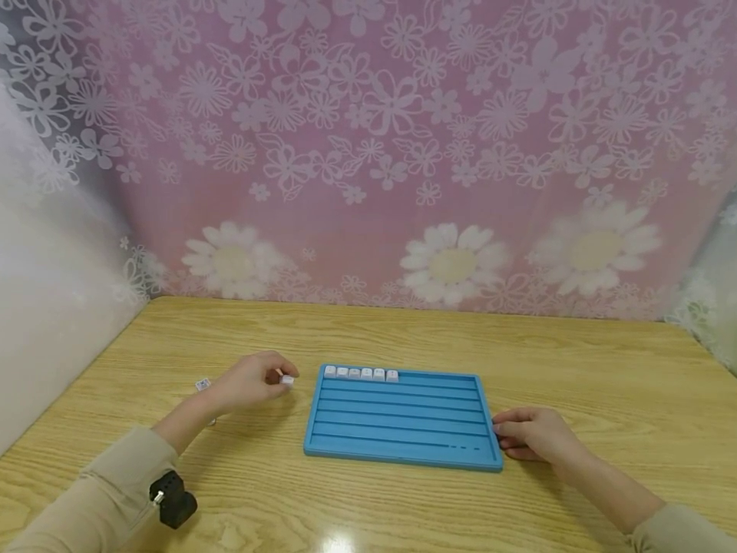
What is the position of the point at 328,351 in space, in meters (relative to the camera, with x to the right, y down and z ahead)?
(-0.066, 0.137, 0.603)

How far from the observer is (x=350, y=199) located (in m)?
0.569

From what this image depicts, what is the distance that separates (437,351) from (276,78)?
1.643 feet

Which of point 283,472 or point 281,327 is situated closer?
point 283,472

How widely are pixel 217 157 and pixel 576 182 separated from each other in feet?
1.726

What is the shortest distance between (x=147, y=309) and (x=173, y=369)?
7.56 inches

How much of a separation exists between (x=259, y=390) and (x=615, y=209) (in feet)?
1.924

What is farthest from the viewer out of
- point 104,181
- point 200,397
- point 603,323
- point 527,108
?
point 603,323

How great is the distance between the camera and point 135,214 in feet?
2.000

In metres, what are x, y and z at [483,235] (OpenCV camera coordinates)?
(0.186, -0.073, 0.610)

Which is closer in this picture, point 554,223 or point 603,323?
point 554,223

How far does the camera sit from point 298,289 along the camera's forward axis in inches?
27.67

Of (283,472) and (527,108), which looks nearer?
(283,472)

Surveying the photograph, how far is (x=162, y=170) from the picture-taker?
0.549 meters

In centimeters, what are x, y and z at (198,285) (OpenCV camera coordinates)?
(-33.2, 2.0, 70.1)

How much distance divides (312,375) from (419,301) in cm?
25.9

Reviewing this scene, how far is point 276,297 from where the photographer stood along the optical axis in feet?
2.348

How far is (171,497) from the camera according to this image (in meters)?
0.333

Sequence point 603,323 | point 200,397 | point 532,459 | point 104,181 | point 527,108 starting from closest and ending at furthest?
point 200,397, point 532,459, point 527,108, point 104,181, point 603,323

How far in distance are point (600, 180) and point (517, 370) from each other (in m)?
0.333

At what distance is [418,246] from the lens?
0.626m

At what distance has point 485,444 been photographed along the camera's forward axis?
1.521 feet

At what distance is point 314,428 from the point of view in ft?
1.542
